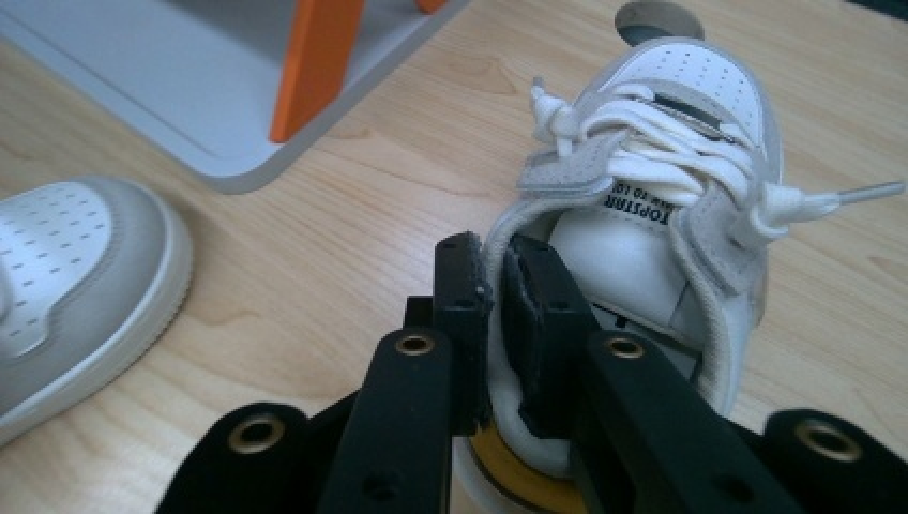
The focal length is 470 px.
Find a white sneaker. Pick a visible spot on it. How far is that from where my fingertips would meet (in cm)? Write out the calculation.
Where the fingertips would meet: pixel (490, 283), depth ≈ 11.2 cm
White sneaker: pixel (95, 245), depth ≈ 14.7 cm
Forward = object depth - fingertip depth = 14.7 - 11.2 = 3.5 cm
Right of the fingertips ≈ -12.3 cm
Down from the fingertips ≈ -1.0 cm
Total distance = √(forward² + right² + down²) = √(3.5² + (-12.3)² + (-1.0)²) = 12.8 cm
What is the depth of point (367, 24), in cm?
23.6
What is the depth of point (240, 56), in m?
0.22
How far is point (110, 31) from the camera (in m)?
0.23
